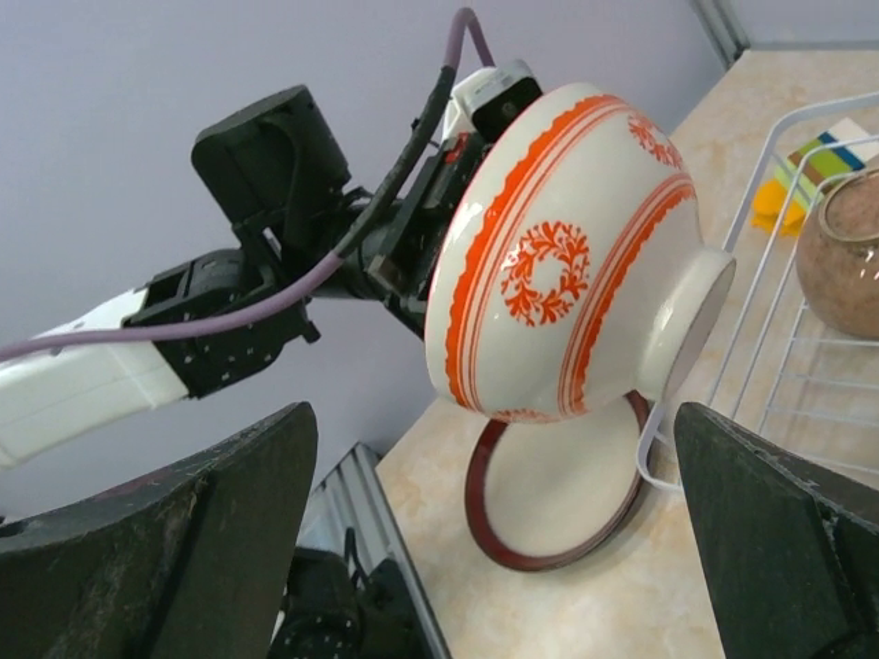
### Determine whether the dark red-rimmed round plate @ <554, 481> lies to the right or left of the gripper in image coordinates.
right

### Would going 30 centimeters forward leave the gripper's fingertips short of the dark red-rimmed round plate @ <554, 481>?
no

